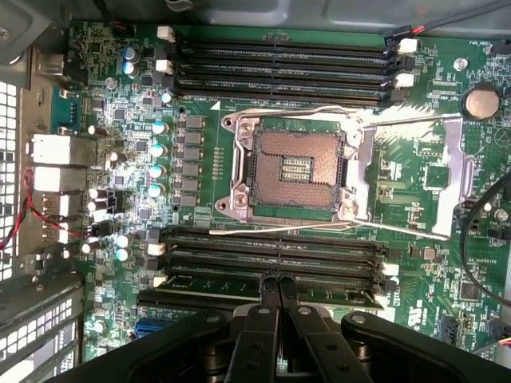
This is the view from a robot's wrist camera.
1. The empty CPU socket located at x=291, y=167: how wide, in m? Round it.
0.06
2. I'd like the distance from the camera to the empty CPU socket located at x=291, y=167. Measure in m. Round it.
0.21
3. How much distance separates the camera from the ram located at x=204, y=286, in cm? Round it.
19
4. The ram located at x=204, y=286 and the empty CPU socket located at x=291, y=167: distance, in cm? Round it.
9
